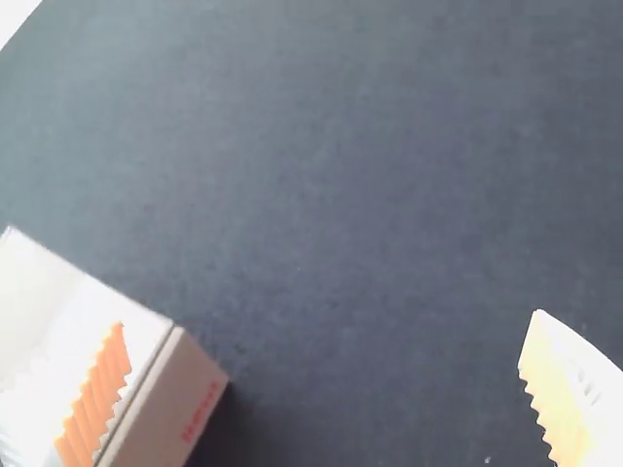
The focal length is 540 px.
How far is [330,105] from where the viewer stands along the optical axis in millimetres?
471

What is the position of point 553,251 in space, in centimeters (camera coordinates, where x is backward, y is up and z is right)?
(-36.6, -0.5, 17.5)

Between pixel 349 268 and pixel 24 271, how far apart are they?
230 millimetres

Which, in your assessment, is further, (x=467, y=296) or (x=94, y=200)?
(x=94, y=200)

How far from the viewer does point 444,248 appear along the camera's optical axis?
14.98 inches

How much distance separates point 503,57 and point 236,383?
39.6cm

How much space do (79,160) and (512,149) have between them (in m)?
0.410

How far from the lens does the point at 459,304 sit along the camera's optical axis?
356mm

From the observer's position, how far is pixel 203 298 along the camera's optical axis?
386mm

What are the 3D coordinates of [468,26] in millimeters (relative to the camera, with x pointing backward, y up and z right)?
(-514, 236, 162)

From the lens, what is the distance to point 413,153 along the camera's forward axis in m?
0.430

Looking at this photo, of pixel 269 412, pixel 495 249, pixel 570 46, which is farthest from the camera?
pixel 570 46

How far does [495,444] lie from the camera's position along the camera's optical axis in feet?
0.985

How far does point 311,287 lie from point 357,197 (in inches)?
3.26

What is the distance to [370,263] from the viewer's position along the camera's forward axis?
0.383 metres

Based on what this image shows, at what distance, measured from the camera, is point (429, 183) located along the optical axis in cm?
41.2

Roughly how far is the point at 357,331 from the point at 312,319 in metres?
0.032

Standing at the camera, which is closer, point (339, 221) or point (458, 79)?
point (339, 221)

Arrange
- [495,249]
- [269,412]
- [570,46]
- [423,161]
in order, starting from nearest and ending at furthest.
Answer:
[269,412]
[495,249]
[423,161]
[570,46]

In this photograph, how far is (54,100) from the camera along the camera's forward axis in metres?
0.555

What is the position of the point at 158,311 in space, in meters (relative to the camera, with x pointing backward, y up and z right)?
(-0.386, -0.050, -0.120)

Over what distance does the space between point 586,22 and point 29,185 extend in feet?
2.147

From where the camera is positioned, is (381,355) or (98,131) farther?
(98,131)
